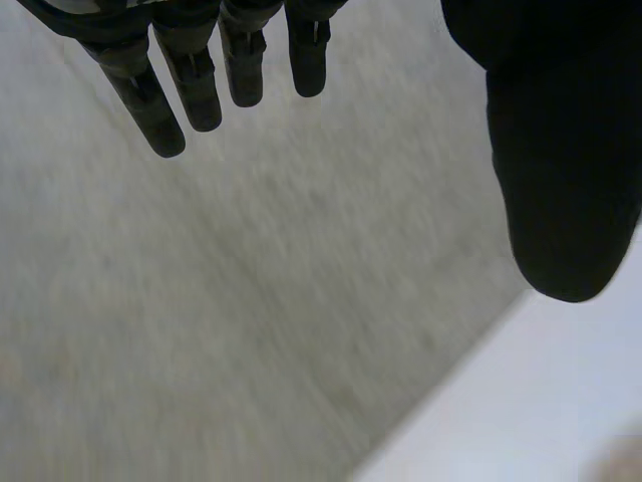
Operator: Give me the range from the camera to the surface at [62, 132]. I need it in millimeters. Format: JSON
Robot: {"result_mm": 614}
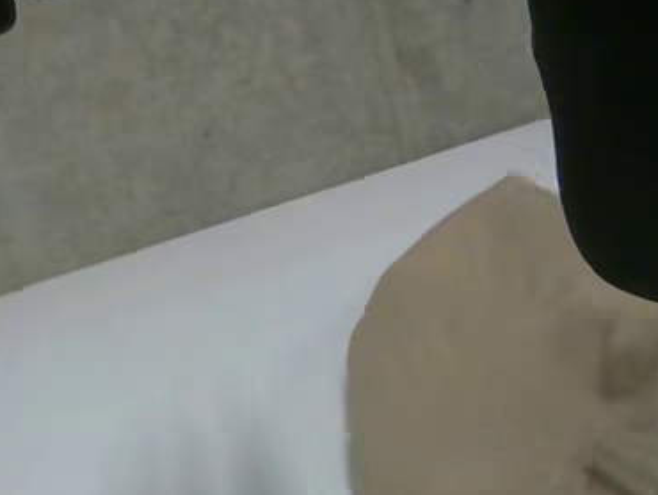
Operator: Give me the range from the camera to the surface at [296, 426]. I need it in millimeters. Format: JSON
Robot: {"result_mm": 404}
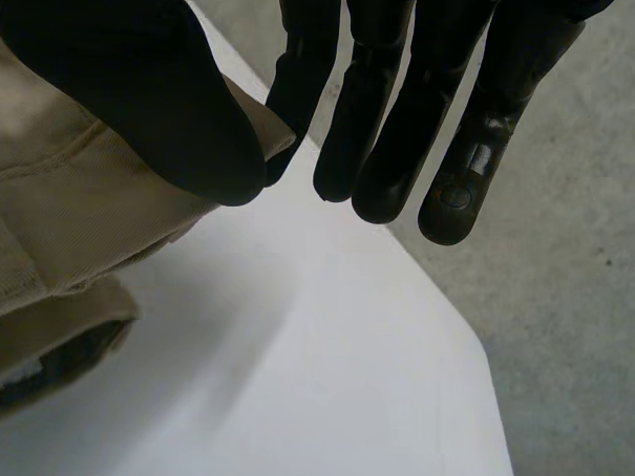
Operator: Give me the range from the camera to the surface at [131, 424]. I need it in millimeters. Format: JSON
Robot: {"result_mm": 173}
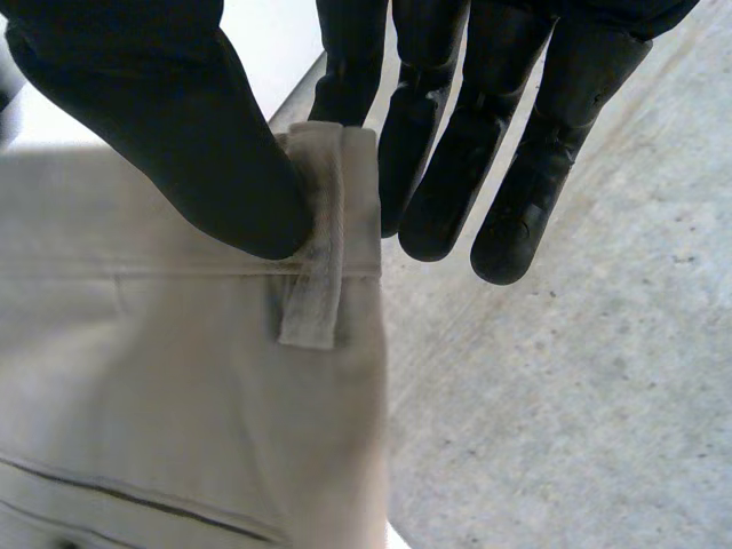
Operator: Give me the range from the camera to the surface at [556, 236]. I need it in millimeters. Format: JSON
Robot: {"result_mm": 689}
